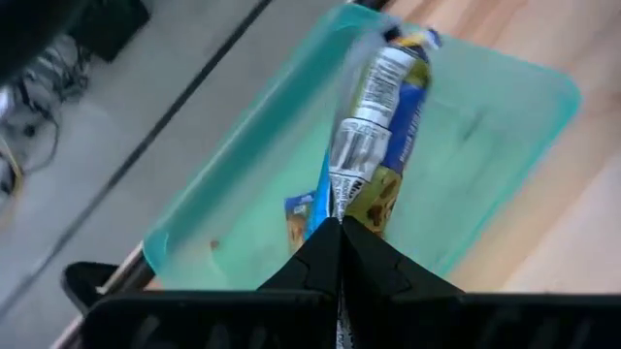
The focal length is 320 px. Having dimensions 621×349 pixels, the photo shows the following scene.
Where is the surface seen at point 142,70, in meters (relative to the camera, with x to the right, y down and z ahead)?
(-1.044, -0.655, 1.903)

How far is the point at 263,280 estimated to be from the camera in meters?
0.264

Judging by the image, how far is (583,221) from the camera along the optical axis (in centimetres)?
19.5

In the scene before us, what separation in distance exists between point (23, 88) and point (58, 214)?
1.118 meters

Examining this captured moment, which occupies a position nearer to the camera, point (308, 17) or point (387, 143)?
point (387, 143)

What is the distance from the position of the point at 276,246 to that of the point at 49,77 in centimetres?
272.2

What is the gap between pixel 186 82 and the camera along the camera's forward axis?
1693 mm

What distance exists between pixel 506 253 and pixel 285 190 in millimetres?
176

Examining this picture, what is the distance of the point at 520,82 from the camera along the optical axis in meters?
0.238

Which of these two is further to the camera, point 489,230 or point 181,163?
point 181,163

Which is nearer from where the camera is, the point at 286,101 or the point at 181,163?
the point at 286,101

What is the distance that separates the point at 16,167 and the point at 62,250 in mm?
935

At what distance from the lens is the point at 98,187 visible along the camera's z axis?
167.8 centimetres

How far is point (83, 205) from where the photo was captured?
167.7 centimetres

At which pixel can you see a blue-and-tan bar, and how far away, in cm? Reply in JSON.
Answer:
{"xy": [374, 115], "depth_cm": 10.4}

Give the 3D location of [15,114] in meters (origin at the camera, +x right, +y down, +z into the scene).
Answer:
(-2.119, -0.446, 2.212)

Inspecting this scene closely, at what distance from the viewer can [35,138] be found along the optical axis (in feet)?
7.007

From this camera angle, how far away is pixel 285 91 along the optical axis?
10.92 inches
